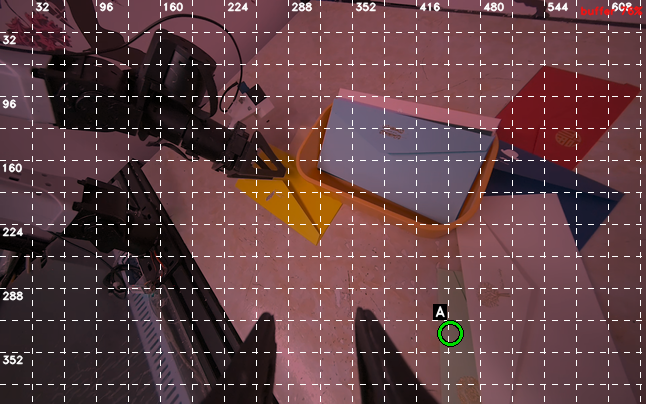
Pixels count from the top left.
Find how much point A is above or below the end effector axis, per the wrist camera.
Down: 6.1 inches
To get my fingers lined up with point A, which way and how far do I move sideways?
Right: 5.9 inches
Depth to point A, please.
10.0 inches
